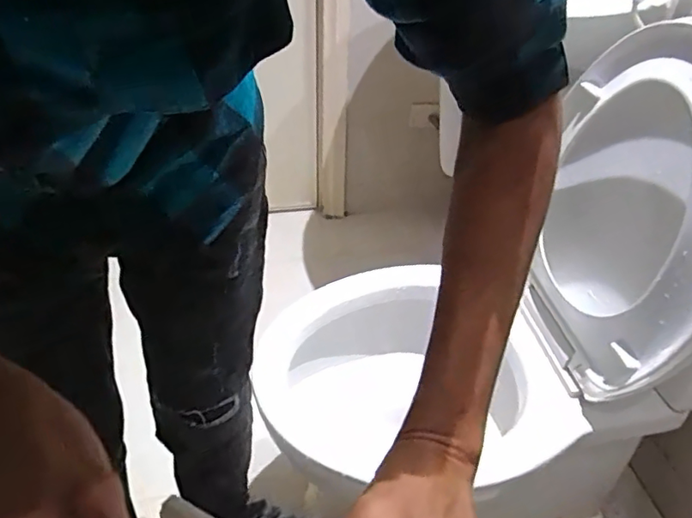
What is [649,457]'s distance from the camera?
3.244ft

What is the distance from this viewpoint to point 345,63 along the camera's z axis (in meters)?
1.380

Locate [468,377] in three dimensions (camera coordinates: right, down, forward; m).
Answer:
(0.070, 0.066, 0.308)

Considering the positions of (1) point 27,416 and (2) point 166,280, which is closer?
(1) point 27,416

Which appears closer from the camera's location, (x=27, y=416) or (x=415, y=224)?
(x=27, y=416)

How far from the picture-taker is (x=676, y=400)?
69.2 centimetres

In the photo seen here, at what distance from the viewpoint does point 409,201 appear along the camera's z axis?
5.285ft

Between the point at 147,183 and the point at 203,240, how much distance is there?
0.067 meters

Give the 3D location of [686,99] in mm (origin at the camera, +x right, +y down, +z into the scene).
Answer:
(346, -164, 520)

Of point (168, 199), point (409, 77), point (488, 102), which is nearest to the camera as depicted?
point (488, 102)

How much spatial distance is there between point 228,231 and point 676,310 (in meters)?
0.462

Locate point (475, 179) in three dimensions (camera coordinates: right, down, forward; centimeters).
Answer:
(7.7, -4.8, 31.6)

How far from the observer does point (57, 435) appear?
0.246 metres

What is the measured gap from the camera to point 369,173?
157.0 centimetres

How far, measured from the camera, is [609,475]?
0.836 meters

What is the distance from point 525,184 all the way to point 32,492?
0.885ft

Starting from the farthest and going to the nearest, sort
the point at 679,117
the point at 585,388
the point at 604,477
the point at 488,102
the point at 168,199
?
the point at 604,477
the point at 585,388
the point at 679,117
the point at 168,199
the point at 488,102

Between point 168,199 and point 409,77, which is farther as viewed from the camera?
point 409,77

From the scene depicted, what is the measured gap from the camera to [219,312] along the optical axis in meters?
0.545

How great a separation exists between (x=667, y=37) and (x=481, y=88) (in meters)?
0.380

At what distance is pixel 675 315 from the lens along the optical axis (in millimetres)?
555

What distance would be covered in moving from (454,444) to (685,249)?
0.384 m

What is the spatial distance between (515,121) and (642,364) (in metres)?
0.426
